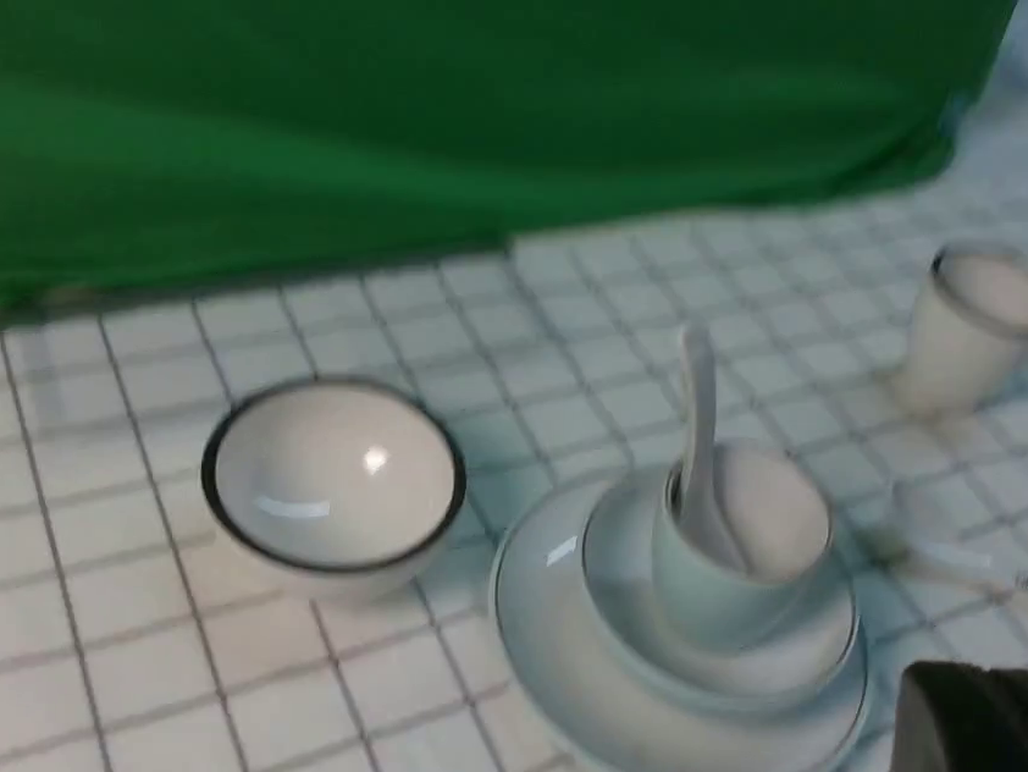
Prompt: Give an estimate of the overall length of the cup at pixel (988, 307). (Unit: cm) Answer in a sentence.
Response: At its longest, the cup at pixel (988, 307) measures roughly 10.8 centimetres.

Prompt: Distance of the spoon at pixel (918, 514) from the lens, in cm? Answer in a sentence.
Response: The z-distance from the camera to the spoon at pixel (918, 514) is 60.6 centimetres.

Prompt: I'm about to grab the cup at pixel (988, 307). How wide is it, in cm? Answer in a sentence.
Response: To grasp the cup at pixel (988, 307), the gripper must open about 7.0 centimetres.

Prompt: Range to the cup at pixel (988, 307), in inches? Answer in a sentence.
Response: From the viewpoint of this photo, the cup at pixel (988, 307) is 26.1 inches away.

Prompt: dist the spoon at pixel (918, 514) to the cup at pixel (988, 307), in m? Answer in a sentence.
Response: The distance from the spoon at pixel (918, 514) to the cup at pixel (988, 307) is 0.147 metres.

